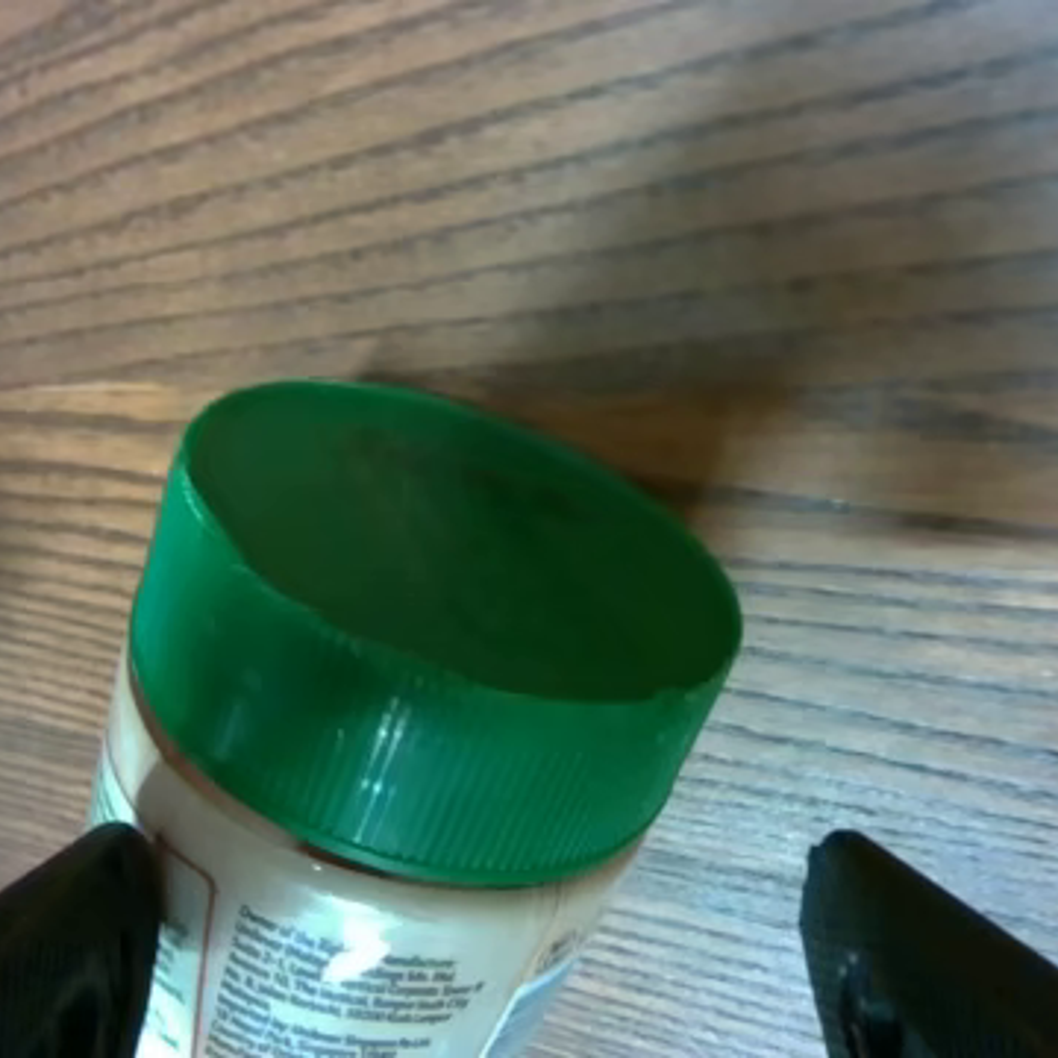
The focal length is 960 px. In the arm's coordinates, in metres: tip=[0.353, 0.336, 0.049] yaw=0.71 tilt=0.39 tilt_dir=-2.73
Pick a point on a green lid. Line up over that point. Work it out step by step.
Green lid: at (433, 618)
Going straight down, the gripper lands at: (486, 874)
Error right in the picture ≈ -0.005 m
Error up in the picture ≈ 0.028 m
Picture right, in the arm's axes = (cos(yaw), sin(yaw)) = (cos(0.71), sin(0.71)) = (0.758, 0.652)
Picture up, in the arm's axes = (-sin(yaw), cos(yaw)) = (-0.652, 0.758)
Move = error right × picture right + error up × picture up = -0.005 × (0.758, 0.652) + 0.028 × (-0.652, 0.758) = (-0.022, 0.018) m
Goal = tip + move = (0.353, 0.336) + (-0.022, 0.018) = (0.331, 0.354) m
Distance to move = √((-0.022)² + 0.018²) = 0.028 m
Lined up before moving (within 0.02 m)? 0.028 ≥ 0.02, so no
